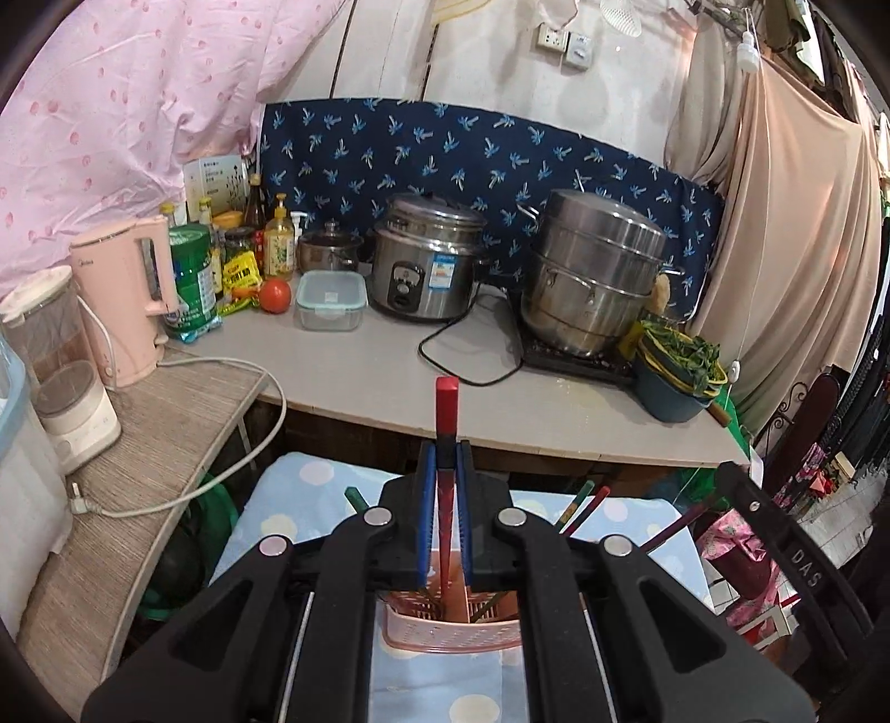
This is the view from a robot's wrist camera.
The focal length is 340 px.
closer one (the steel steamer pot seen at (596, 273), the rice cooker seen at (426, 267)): The steel steamer pot
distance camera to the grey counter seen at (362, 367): 58.3 centimeters
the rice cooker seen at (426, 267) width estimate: 21.7 centimeters
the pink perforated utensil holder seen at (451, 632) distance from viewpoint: 20.0 centimeters
